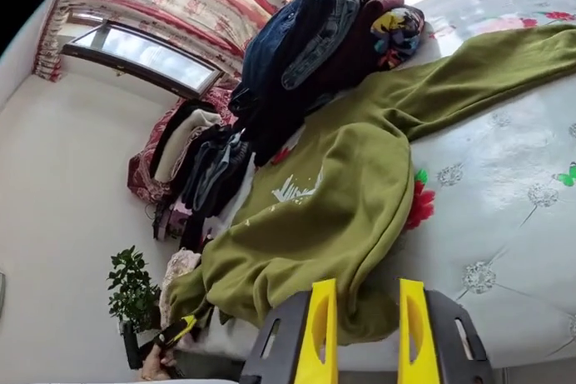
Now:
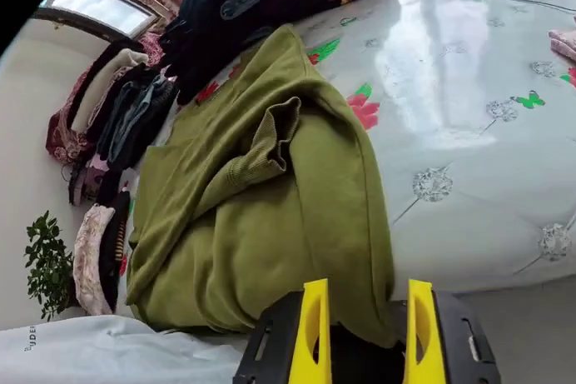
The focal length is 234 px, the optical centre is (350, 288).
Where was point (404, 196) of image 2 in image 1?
[455, 288]
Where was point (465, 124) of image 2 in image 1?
[510, 213]
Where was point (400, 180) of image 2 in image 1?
[452, 272]
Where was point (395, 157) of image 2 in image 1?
[448, 248]
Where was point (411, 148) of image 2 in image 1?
[462, 240]
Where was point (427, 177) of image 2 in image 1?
[474, 270]
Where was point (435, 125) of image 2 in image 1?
[483, 214]
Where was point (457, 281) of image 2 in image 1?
[497, 360]
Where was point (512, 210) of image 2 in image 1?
[547, 300]
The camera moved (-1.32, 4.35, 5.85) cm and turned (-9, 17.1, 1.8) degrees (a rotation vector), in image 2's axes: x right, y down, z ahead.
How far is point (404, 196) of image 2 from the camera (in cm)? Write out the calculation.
Match in image 1: (455, 288)
Lens distortion: too large to triangulate
Estimated depth ≈ 21.4 cm
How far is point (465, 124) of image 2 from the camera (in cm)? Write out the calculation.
Match in image 1: (510, 213)
Lens distortion: too large to triangulate
Estimated depth ≈ 19.4 cm
